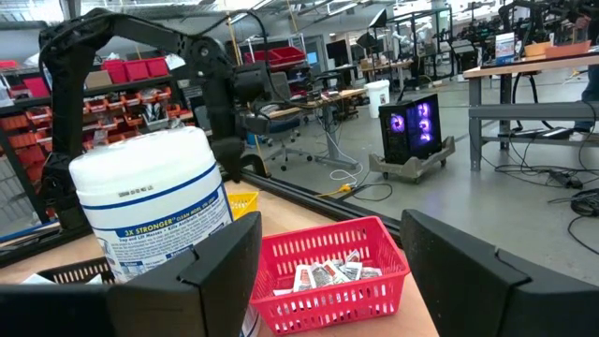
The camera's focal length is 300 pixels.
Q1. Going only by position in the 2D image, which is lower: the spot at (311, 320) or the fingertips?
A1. the spot at (311, 320)

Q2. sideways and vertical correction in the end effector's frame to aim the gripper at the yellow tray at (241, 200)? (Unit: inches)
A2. left by 4.5 inches, down by 7.2 inches

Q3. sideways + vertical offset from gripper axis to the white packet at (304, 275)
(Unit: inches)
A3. left by 0.2 inches, down by 6.8 inches

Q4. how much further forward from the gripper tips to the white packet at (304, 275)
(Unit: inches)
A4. about 7.0 inches

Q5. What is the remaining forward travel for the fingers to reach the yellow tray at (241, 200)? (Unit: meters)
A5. about 0.385 meters

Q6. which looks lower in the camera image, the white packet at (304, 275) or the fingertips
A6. the white packet at (304, 275)

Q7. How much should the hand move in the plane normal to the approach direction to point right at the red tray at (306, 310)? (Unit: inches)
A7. left by 0.2 inches, down by 6.6 inches

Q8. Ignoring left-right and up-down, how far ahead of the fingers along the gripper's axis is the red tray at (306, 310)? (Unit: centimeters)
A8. about 12.5 centimeters

